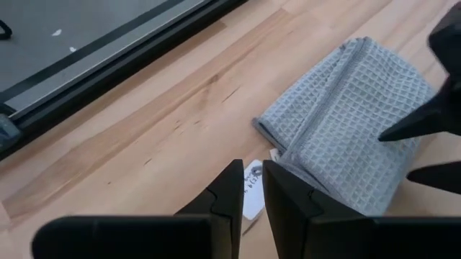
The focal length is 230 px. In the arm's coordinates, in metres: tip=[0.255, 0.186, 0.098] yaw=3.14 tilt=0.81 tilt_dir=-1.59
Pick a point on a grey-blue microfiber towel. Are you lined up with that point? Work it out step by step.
Grey-blue microfiber towel: pixel (346, 129)
Where the gripper would land if lowered vertically: (242, 207)
Error right in the image ≈ 0.109 m
Error up in the image ≈ 0.077 m
Image right, in the arm's axes = (cos(yaw), sin(yaw)) = (cos(3.14), sin(3.14)) = (-1.000, 0.002)
Image up, in the arm's axes = (-sin(yaw), cos(yaw)) = (-0.002, -1.000)
Move = error right * image right + error up * image up = 0.109 * (-1.000, 0.002) + 0.077 * (-0.002, -1.000) = (-0.109, -0.077) m
Target = tip + move = (0.255, 0.186) + (-0.109, -0.077) = (0.146, 0.109) m
Distance to move = sqrt((-0.109)^2 + (-0.077)^2) = 0.133 m
Lined up (within 0.02 m)? 0.133 >= 0.02, so no
